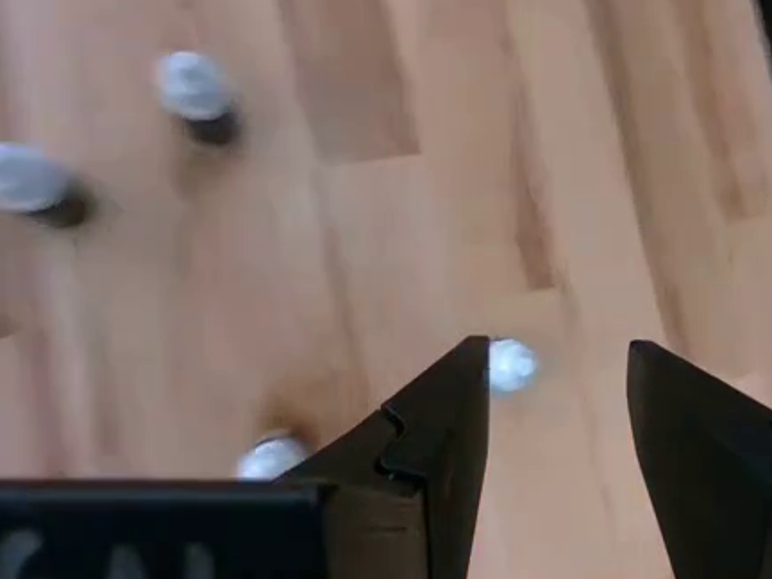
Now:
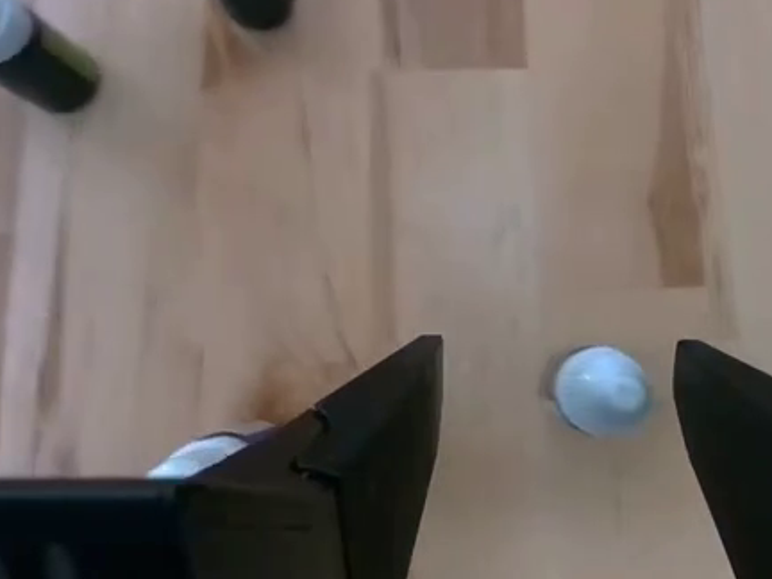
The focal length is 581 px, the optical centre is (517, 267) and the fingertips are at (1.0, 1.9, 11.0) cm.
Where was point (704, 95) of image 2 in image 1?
[540, 158]
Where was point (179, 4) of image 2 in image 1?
[148, 131]
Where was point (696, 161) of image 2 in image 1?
[540, 205]
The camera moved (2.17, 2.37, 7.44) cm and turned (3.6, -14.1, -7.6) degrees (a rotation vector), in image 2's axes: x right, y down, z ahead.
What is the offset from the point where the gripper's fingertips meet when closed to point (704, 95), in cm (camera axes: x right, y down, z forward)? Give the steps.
Match in image 1: (540, 158)
Lens distortion: small
With the camera's turn undone = (540, 158) rotated by (-3.6, 14.1, 7.6) degrees = (699, 205)
Shift in y = 205 − 95 = 110 px
Pixels from centre = 205 − 267 = -62 px
Depth = (focal length × move down − pixels from centre × move ahead) / shift = (581 × 2.37 − (-62) × 7.44) / 110 = (1376.97 − (-461.28)) / 110 = 1838.25 / 110 = 16.7 cm
Right of the camera = (x − centre x) × depth / focal length = (704 − 517) × 16.7 / 581 = 5.4 cm
Down from the camera = (y − centre y) × depth / focal length = (95 − 267) × 16.7 / 581 = -4.9 cm
From the fingertips = (right, down, depth) − fingertips = (5.4, -4.9, 16.7) − (1.0, 1.9, 11.0) = (4.4, -6.8, 5.7) cm
Between the fingers? no
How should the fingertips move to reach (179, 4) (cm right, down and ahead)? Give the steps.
Match in image 1: (148, 131)
Lens distortion: small
With the camera's turn undone = (148, 131) rotated by (-3.6, 14.1, 7.6) degrees = (343, 148)
Shift in x = 343 − 179 = 164 px
Pixels from centre = 343 − 517 = -174 px
Depth = (focal length × move right − pixels from centre × move ahead) / shift = (581 × 2.17 − (-174) × 7.44) / 164 = (1260.77 − (-1294.56)) / 164 = 2555.33 / 164 = 15.6 cm
Right of the camera = (x − centre x) × depth / focal length = (179 − 517) × 15.6 / 581 = -9.1 cm
Down from the camera = (y − centre y) × depth / focal length = (4 − 267) × 15.6 / 581 = -7.1 cm
From the fingertips = (right, down, depth) − fingertips = (-9.1, -7.1, 15.6) − (1.0, 1.9, 11.0) = (-10.1, -9.0, 4.6) cm
Between the fingers? no
